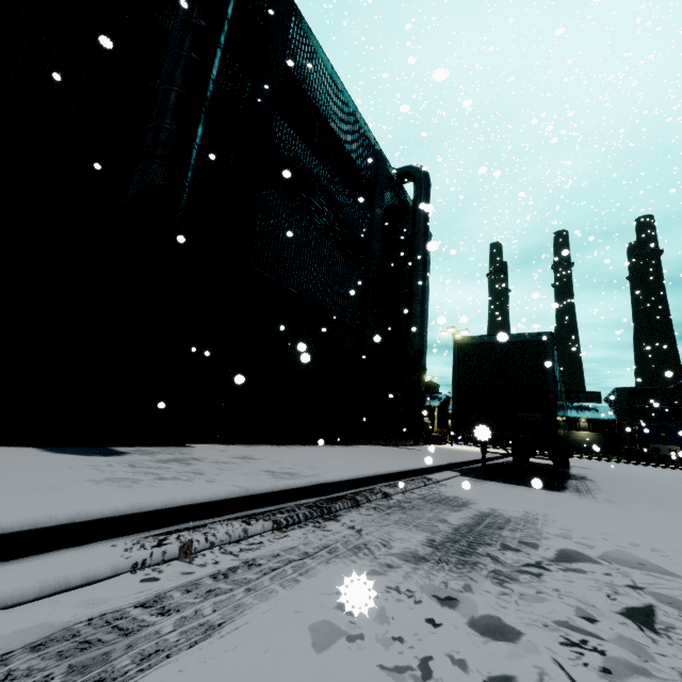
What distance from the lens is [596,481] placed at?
12352mm

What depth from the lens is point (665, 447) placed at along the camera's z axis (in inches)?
1769

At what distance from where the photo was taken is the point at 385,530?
3584mm

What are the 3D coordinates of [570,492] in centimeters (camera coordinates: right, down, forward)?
(564, 373, 838)

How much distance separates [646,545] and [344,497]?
3.70 meters

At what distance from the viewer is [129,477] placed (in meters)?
3.59

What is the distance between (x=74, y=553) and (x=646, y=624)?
367 centimetres

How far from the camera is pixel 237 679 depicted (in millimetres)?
1377

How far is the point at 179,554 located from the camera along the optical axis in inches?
95.4

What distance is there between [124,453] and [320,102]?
14106 mm

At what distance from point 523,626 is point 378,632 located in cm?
91

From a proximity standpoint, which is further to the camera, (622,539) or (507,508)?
(507,508)

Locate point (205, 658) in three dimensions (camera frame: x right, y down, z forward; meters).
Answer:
(-0.59, 1.38, 1.49)

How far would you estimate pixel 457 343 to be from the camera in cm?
1048

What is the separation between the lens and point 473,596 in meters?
2.32

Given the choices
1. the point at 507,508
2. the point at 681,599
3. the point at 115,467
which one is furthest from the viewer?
the point at 507,508

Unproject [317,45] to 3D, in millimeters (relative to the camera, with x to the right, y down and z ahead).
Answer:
(-927, -11429, 13180)

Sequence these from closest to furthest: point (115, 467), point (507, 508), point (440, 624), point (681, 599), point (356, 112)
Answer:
point (440, 624)
point (681, 599)
point (115, 467)
point (507, 508)
point (356, 112)

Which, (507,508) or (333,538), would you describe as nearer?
(333,538)

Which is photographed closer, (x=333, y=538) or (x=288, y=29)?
(x=333, y=538)

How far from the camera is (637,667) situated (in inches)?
67.5

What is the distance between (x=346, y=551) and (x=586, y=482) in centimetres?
1237

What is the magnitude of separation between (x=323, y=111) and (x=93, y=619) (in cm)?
1603
